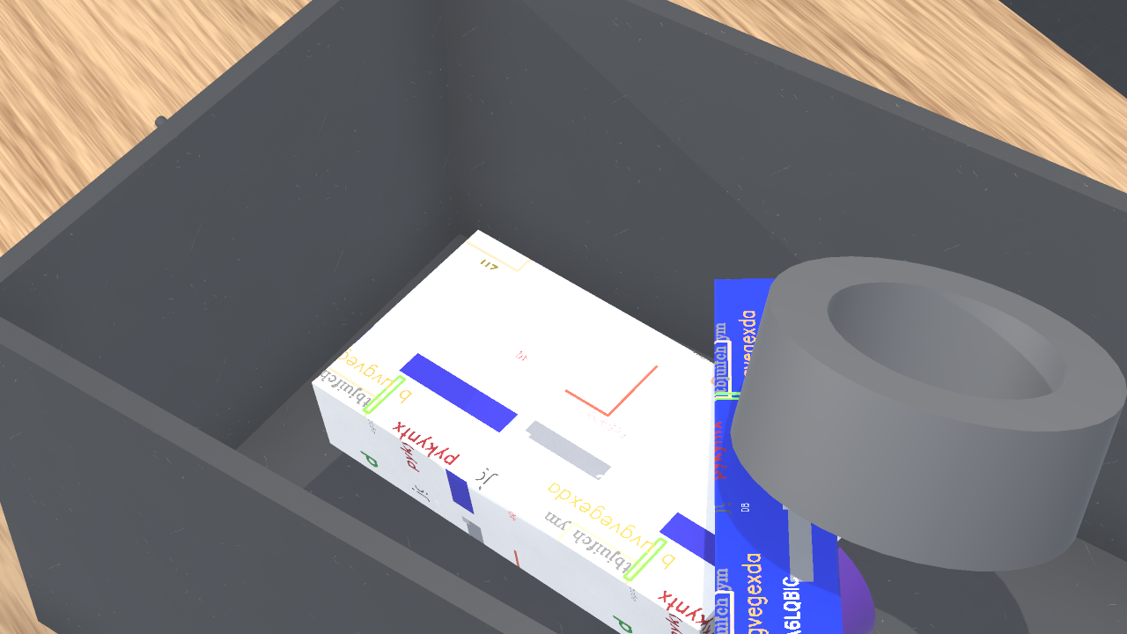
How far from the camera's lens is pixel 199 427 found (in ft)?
2.87

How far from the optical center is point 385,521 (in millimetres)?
879

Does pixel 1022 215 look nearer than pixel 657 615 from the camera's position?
No

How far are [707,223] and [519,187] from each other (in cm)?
9.6

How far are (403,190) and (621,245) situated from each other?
92 mm

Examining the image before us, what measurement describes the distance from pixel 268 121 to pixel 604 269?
0.17 metres

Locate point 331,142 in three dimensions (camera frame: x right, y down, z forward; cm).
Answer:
(-8.9, -6.7, 87.0)

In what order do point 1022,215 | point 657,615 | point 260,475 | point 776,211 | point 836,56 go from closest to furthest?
point 260,475 < point 657,615 < point 1022,215 < point 776,211 < point 836,56

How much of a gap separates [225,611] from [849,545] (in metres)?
0.25

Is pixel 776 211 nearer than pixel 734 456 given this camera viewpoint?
No

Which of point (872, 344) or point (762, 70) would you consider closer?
point (872, 344)

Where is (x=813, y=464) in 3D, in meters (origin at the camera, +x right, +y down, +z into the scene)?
(0.074, 0.044, 0.673)

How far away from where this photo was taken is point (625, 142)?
881 millimetres

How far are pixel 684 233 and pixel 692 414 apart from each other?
5.55 inches

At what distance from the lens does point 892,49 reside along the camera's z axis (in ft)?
3.51

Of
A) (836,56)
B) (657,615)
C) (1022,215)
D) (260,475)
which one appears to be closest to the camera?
(260,475)

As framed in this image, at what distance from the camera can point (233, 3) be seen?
1.10m

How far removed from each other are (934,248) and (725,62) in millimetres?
101

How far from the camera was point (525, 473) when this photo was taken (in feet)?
2.50

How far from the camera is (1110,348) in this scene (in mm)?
793

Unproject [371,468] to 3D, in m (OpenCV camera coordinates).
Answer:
(-0.069, 0.054, 0.814)

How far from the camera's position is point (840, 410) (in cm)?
66.3

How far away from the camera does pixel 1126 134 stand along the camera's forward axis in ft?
3.37
